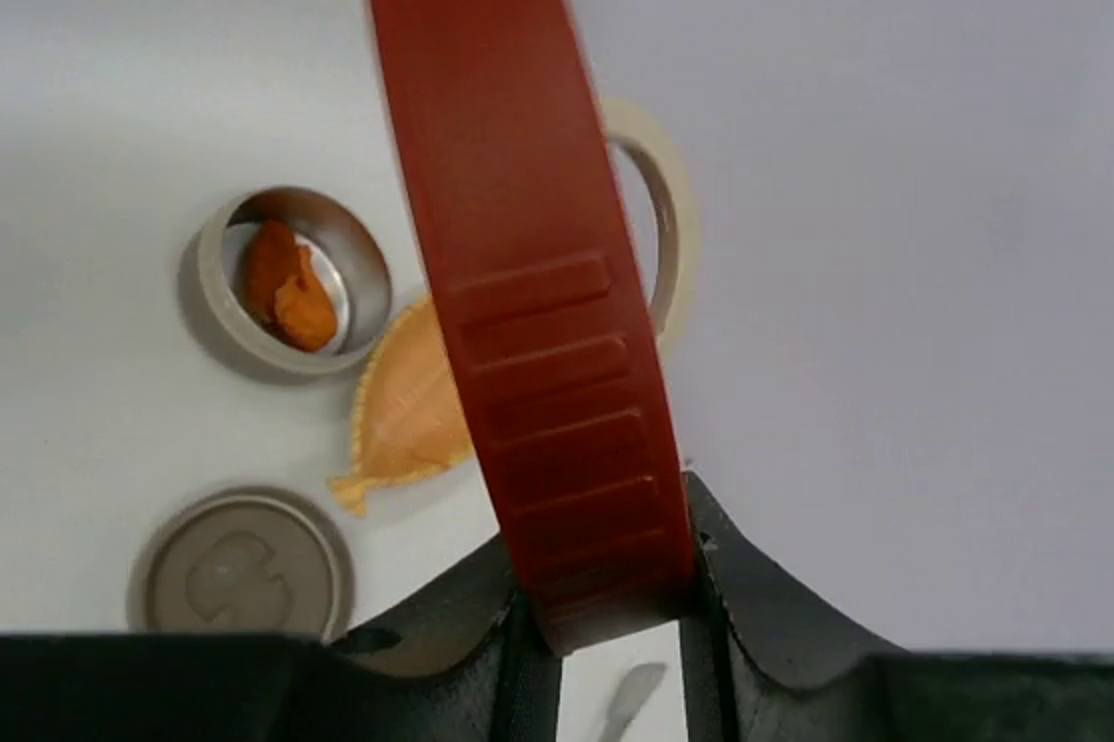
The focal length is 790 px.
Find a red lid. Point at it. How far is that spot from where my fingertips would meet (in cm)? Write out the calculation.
Where the fingertips would meet: at (620, 481), depth ~ 14.9 cm
Red lid: at (491, 103), depth ~ 7.7 cm
Ahead = object depth - fingertip depth = 7.7 - 14.9 = -7.2 cm
Right of the fingertips ~ -1.1 cm
Down from the fingertips ~ -4.7 cm
Straight-line distance = sqrt(ahead**2 + right**2 + down**2) = sqrt((-7.2)**2 + (-1.1)**2 + (-4.7)**2) = 8.7 cm
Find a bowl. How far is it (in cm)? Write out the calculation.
Position in the image: (349, 263)
Edges: (190, 312), (383, 259)
Span in pixels = sqrt((383 - 190)**2 + (312 - 259)**2) = 200 px
True span ~ 11.8 cm
Depth = focal length * true span / span in pixels = 790 * 11.8 / 200 = 46.6 cm
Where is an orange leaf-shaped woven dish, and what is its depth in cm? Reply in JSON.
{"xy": [411, 437], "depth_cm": 51.0}
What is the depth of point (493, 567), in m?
0.097
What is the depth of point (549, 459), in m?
0.087
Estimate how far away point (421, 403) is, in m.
0.536
